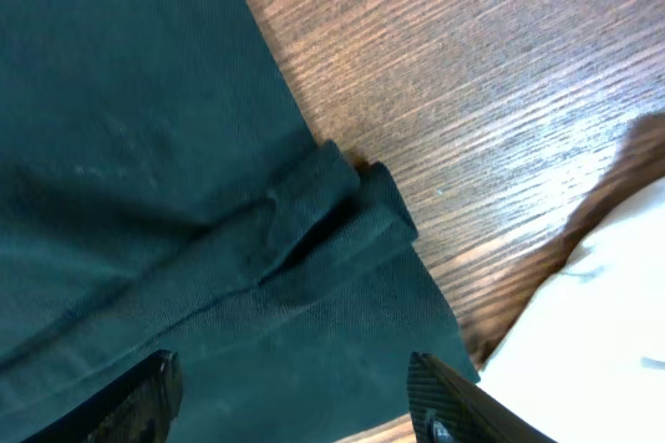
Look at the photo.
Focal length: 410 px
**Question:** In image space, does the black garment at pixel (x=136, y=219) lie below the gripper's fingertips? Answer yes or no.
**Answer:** No

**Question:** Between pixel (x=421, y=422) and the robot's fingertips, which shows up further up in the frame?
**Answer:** The robot's fingertips

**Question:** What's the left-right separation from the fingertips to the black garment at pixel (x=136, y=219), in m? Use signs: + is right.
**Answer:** -0.057

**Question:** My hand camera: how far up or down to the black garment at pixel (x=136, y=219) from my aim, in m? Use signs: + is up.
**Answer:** 0.012

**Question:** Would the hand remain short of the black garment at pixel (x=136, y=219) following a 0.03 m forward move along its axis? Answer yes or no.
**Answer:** Yes

